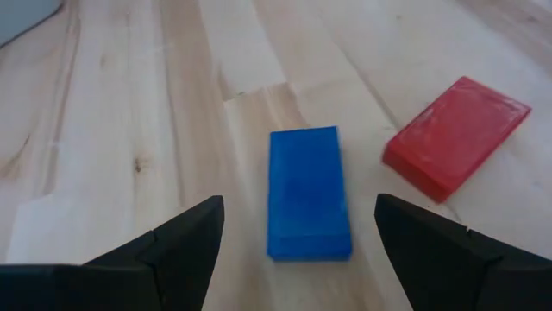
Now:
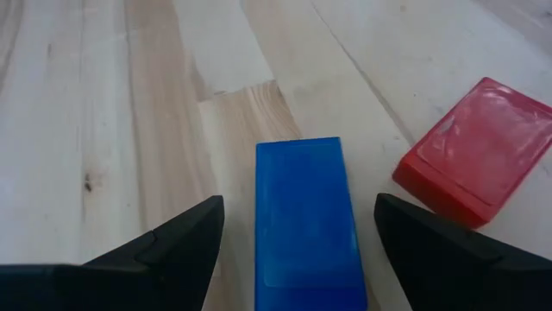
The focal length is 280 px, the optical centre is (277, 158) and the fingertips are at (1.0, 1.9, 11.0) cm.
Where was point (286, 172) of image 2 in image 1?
[293, 154]
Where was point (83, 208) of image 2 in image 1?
[134, 186]
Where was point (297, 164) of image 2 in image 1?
[303, 148]
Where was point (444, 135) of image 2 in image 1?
[423, 124]
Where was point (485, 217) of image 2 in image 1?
[451, 188]
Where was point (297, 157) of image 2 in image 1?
[303, 143]
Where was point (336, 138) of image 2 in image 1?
[334, 127]
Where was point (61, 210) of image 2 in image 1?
[117, 187]
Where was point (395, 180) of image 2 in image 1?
[382, 162]
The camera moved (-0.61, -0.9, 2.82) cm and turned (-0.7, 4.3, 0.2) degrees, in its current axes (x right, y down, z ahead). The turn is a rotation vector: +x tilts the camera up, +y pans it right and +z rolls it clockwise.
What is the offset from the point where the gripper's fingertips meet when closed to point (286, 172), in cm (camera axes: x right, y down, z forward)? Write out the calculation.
Match in image 1: (293, 154)
Lens distortion: small
Without the rotation = (293, 154) rotated by (0.7, -4.3, -0.2) degrees = (272, 151)
Parallax in y = 151 - 172 = -21 px
Pixels from centre = 151 - 158 = -7 px
Depth = (focal length × move down - pixels from centre × move ahead) / parallax = (280 × (-0.9) - (-7) × 2.82) / (-21) = (-252 - (-19.74)) / (-21) = -232.26 / (-21) = 11.1 cm
Right of the camera = (x - centre x) × depth / focal length = (286 - 277) × 11.1 / 280 = 0.4 cm
Down from the camera = (y - centre y) × depth / focal length = (172 - 158) × 11.1 / 280 = 0.6 cm
From the fingertips = (right, down, depth) - fingertips = (0.4, 0.6, 11.1) - (1.0, 1.9, 11.0) = (-0.6, -1.3, 0.1) cm
Is that point where the fingertips would close? maybe
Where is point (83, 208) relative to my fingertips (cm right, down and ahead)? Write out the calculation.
Match in image 1: (134, 186)
Lens distortion: small
Without the rotation = (134, 186) rotated by (0.7, -4.3, -0.2) degrees = (107, 184)
Parallax in x = 107 - 83 = 24 px
Pixels from centre = 107 - 277 = -170 px
Depth = (focal length × move right - pixels from centre × move ahead) / parallax = (280 × (-0.61) - (-170) × 2.82) / 24 = (-170.8 - (-479.4)) / 24 = 308.6 / 24 = 12.9 cm
Right of the camera = (x - centre x) × depth / focal length = (83 - 277) × 12.9 / 280 = -8.9 cm
Down from the camera = (y - centre y) × depth / focal length = (208 - 158) × 12.9 / 280 = 2.3 cm
From the fingertips = (right, down, depth) - fingertips = (-8.9, 2.3, 12.9) - (1.0, 1.9, 11.0) = (-9.9, 0.4, 1.9) cm
Is that point where the fingertips would close? no
